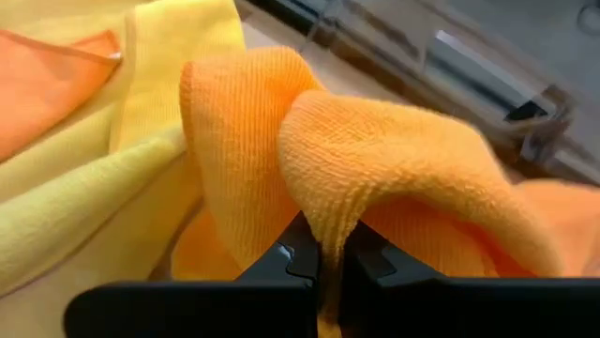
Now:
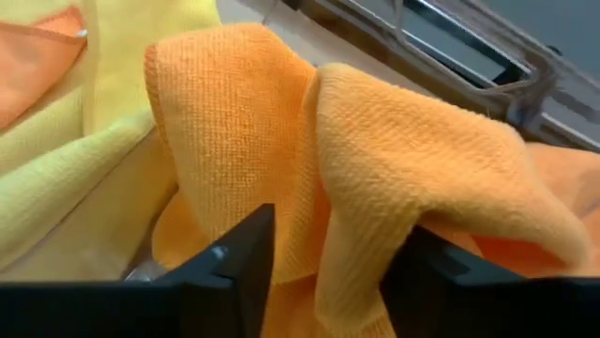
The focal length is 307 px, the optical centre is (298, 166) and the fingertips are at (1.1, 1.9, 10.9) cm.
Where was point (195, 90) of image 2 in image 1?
[226, 105]
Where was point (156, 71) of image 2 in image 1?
[190, 86]
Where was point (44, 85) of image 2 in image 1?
[74, 103]
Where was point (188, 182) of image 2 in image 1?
[214, 196]
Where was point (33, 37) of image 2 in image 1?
[70, 56]
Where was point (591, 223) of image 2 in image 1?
out of view
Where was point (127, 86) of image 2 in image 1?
[155, 105]
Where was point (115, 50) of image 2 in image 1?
[148, 70]
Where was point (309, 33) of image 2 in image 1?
[338, 71]
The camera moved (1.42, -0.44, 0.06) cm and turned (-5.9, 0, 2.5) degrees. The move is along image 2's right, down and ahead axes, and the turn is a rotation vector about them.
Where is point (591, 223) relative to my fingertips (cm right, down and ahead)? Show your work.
Same point in image 1: out of view, so can't triangulate
Depth by eye ≈ 19.6 cm
Right of the camera ≈ 19.0 cm
Down from the camera ≈ 3.7 cm
Offset = (right, down, depth) - fingertips = (19.0, 3.7, 19.6) - (1.1, 1.9, 10.9) = (17.9, 1.8, 8.7) cm
Between the fingers? no
